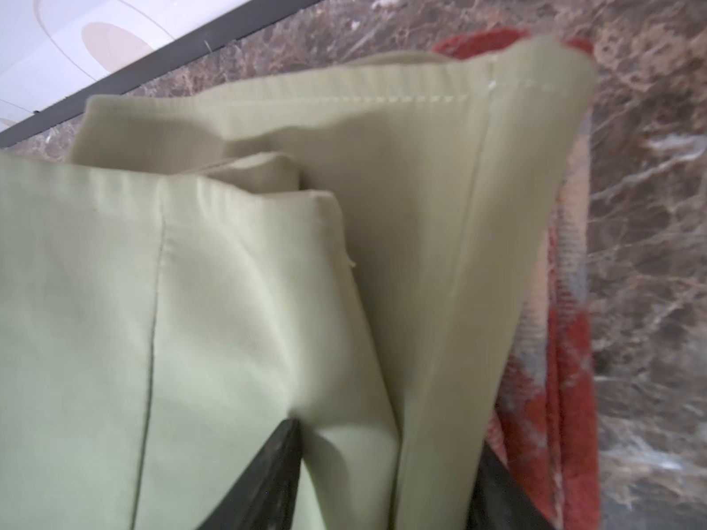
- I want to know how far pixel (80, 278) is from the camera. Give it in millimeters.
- Roughly 101 millimeters.
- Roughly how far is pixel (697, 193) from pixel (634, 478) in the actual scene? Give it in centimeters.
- ~9 centimeters
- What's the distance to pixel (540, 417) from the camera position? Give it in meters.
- 0.08 meters, roughly.
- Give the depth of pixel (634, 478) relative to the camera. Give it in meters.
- Somewhere near 0.09 meters.
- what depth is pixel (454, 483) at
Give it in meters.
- About 0.07 meters.
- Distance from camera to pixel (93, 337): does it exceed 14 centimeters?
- no
